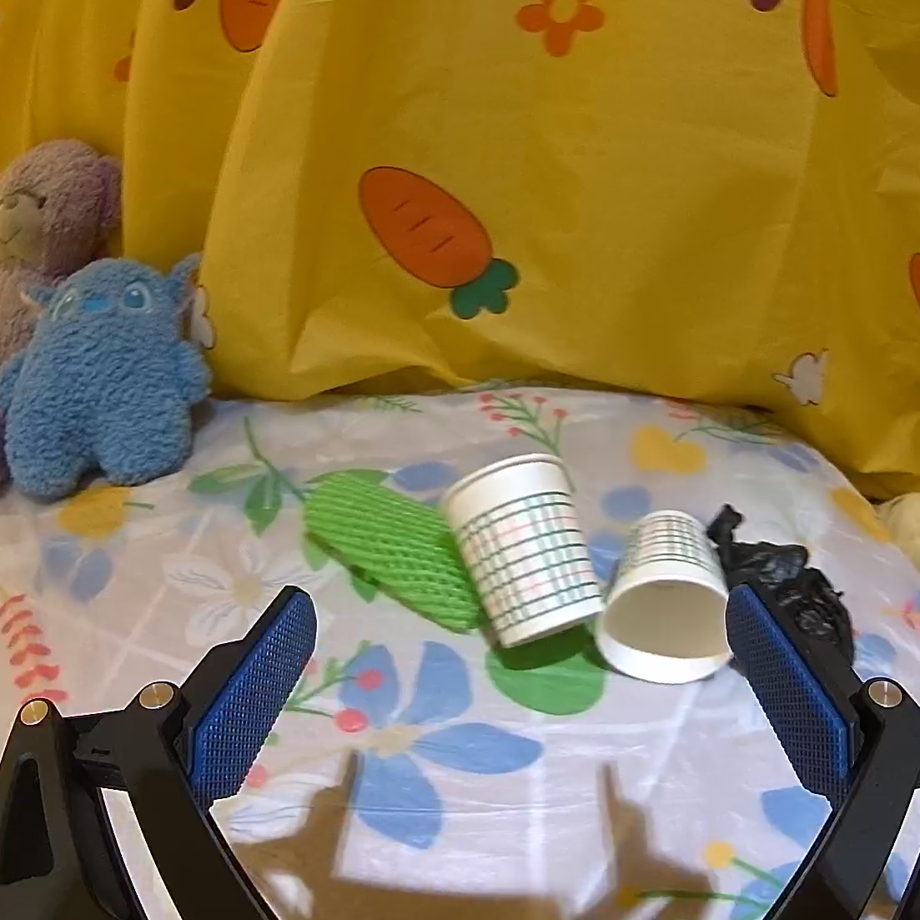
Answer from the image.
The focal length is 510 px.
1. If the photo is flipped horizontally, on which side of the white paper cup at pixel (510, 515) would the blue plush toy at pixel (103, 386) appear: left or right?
Right.
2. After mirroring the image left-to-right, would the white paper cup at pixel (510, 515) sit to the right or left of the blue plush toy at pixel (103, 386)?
Left.
